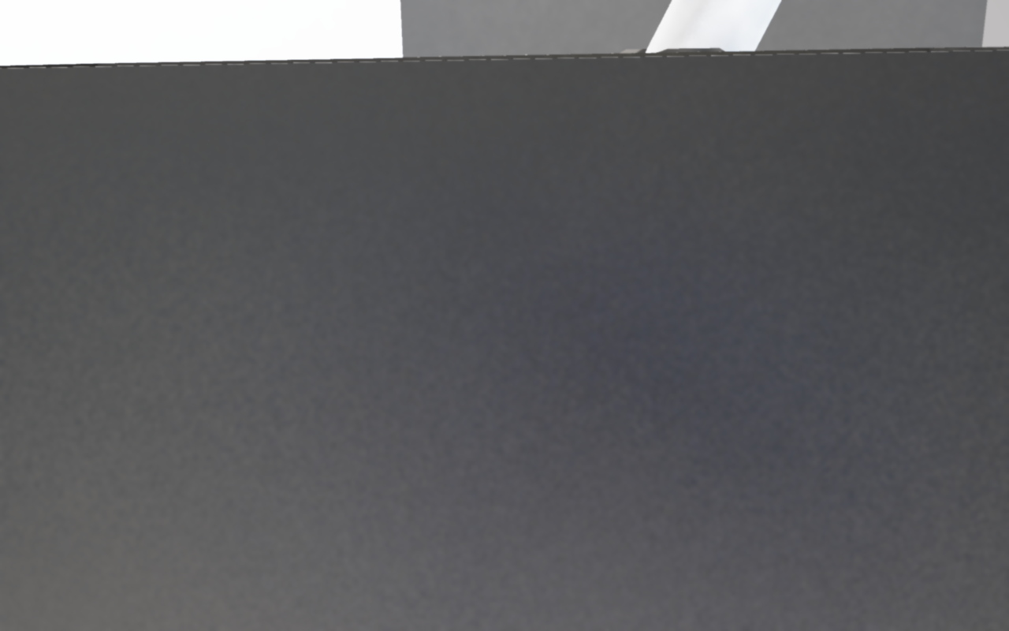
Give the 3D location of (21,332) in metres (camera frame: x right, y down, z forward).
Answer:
(-0.080, 0.003, 0.156)

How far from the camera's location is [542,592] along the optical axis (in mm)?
160

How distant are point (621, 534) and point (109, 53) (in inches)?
91.68

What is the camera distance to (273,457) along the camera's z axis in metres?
0.158

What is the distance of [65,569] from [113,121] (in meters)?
0.080

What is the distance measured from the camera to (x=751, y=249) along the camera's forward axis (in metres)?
0.141

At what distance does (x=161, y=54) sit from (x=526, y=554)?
2353mm

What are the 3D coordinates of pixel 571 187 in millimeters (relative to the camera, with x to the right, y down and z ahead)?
(10, -19, 141)

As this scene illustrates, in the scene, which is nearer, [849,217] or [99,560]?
[849,217]

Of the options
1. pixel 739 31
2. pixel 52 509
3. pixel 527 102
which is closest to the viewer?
pixel 527 102

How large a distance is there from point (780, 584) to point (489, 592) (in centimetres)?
4.8

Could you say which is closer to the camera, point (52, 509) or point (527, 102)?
point (527, 102)

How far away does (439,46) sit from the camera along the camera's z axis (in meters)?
0.915

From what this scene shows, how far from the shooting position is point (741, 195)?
13.9 centimetres

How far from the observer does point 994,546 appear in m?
0.150

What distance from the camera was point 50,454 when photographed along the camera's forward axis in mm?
162

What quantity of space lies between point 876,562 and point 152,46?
237.4cm

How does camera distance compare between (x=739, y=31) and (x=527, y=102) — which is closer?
(x=527, y=102)

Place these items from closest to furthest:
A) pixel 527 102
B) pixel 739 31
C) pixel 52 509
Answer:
1. pixel 527 102
2. pixel 52 509
3. pixel 739 31

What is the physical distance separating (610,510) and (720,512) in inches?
0.69

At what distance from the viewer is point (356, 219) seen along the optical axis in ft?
0.477

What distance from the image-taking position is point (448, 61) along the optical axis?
138 millimetres

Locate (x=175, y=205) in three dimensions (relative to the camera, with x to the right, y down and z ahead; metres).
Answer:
(-0.051, -0.017, 0.148)
